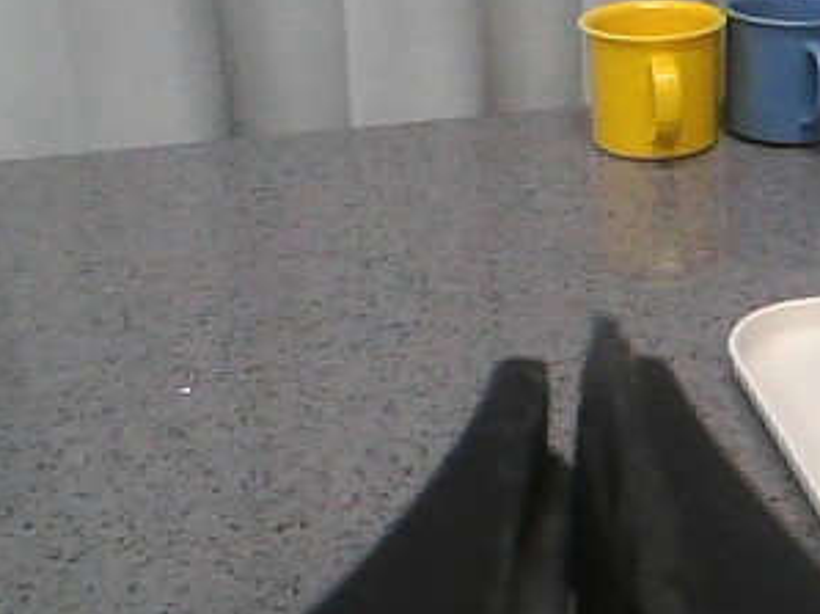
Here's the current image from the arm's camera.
Q1. In a left-to-right mirrored copy of this picture, which half holds the yellow mug located at (650, 48): left or right?
A1. left

Q2. Explaining to a person looking back at the camera: is the yellow mug located at (650, 48) on their right or left relative to the blue mug located at (791, 34)?
A2. right

